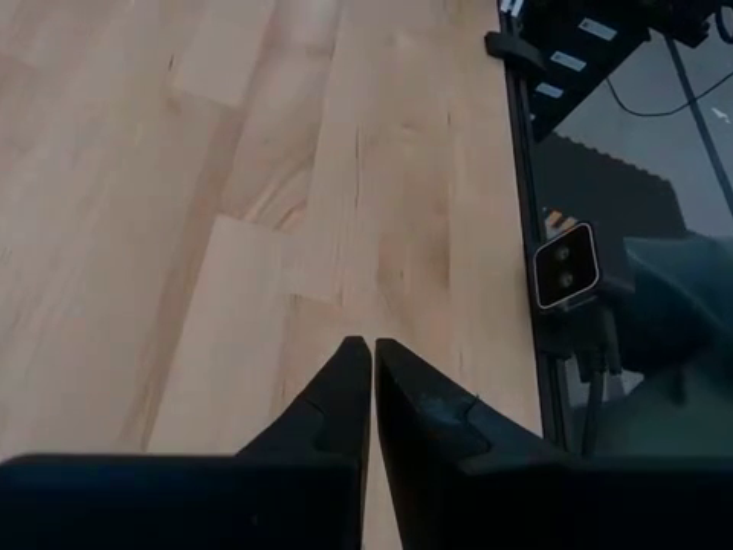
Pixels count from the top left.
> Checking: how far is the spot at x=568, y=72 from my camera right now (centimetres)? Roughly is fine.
about 66 centimetres
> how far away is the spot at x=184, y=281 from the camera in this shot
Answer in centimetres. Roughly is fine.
about 24 centimetres
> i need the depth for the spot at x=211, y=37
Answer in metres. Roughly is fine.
about 0.32 metres
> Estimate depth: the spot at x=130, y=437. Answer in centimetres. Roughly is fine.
about 20 centimetres
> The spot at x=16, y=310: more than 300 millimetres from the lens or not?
no
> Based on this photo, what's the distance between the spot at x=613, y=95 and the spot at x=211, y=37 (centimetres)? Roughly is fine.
about 263 centimetres
